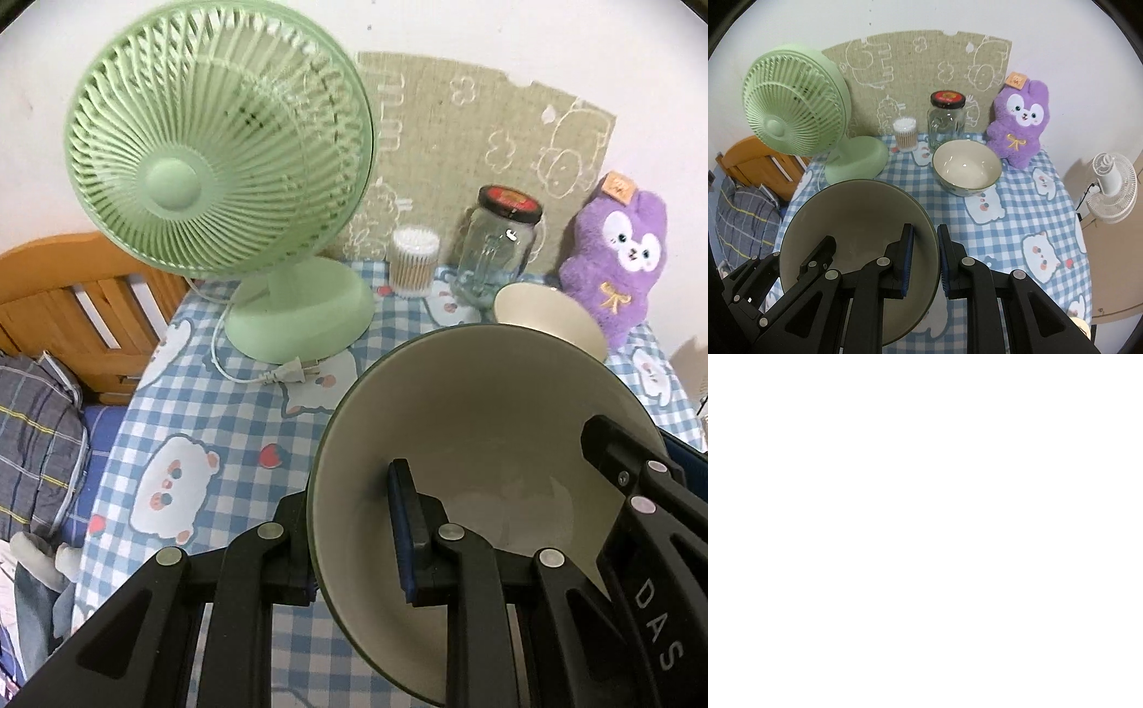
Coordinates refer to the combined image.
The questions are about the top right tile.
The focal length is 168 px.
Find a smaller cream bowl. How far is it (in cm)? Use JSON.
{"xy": [966, 169], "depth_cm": 33.2}
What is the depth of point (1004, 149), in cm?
34.0
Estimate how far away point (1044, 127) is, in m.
0.29
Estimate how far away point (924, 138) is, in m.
0.43
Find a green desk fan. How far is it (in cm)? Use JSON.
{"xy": [798, 109], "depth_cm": 14.6}
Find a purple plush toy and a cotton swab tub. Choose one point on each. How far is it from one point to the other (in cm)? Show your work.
Purple plush toy: pixel (1018, 128), depth ≈ 30.2 cm
Cotton swab tub: pixel (906, 135), depth ≈ 36.3 cm
Gap across the image ≈ 24.2 cm
Depth gap = 36.3 - 30.2 = 6.1 cm
Straight-line distance = sqrt(gap across the image^2 + depth gap^2) = sqrt(24.2^2 + 6.1^2) = 25.0 cm
